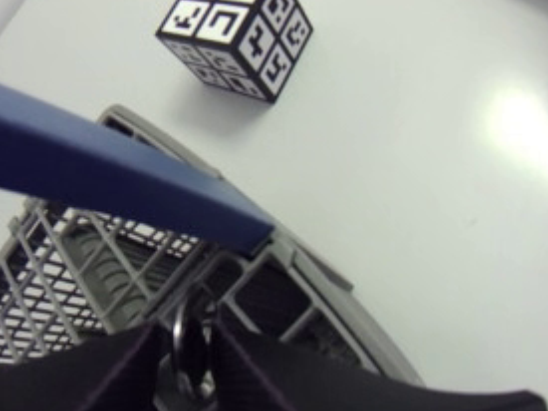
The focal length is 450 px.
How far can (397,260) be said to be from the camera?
0.724ft

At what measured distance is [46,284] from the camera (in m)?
0.141

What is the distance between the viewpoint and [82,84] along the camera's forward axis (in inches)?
13.92

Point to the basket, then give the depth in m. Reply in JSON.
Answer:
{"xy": [64, 260], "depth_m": 0.139}

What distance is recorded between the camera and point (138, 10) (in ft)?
1.165

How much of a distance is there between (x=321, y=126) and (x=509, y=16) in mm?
140

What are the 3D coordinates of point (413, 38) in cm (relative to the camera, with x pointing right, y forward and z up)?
(8.7, 25.2, 9.9)

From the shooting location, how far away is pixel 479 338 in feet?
0.638

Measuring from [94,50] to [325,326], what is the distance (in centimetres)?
34.7

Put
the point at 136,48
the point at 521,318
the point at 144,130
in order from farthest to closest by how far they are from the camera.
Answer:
1. the point at 136,48
2. the point at 521,318
3. the point at 144,130

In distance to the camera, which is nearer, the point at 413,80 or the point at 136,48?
the point at 413,80

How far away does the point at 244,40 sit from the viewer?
0.226m

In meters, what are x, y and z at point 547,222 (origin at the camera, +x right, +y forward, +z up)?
(0.138, 0.197, -0.007)

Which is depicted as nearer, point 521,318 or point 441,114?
point 521,318

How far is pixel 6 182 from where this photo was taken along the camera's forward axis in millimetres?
58

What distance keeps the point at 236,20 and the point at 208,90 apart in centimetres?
7.8

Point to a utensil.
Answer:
(192, 324)

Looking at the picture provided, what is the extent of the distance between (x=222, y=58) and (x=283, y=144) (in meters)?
0.061

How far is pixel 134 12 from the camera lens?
35.6 cm
